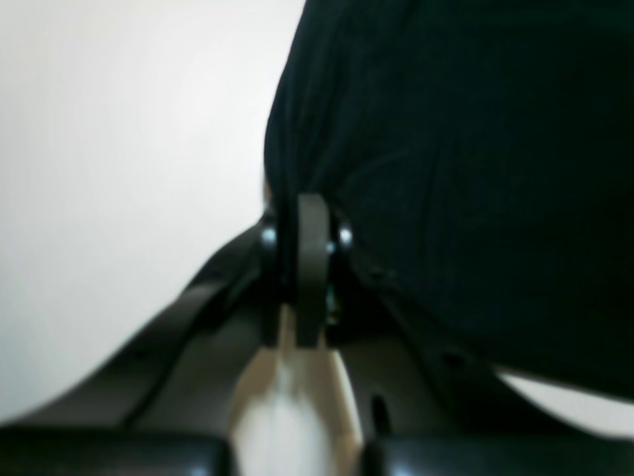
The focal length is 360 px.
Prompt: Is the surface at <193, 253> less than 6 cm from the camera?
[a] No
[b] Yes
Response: a

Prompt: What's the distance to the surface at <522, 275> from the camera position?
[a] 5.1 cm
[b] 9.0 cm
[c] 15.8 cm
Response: c

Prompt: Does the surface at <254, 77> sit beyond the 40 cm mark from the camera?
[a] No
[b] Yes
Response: a

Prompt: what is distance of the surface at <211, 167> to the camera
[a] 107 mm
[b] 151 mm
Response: b

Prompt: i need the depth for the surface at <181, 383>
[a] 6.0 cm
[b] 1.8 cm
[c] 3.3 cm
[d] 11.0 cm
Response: a

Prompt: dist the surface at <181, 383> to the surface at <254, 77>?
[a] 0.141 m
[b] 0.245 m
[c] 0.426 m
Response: a

